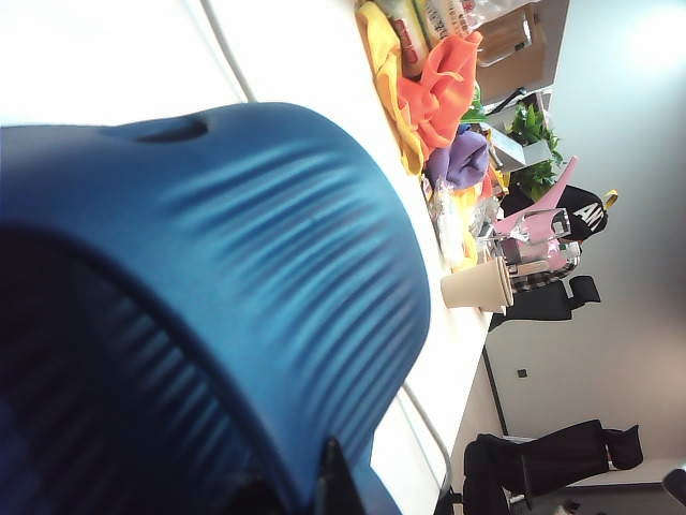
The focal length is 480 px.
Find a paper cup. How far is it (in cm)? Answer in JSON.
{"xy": [482, 284], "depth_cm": 75.0}
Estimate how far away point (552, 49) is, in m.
1.438
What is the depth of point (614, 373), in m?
3.883
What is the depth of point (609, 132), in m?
3.419
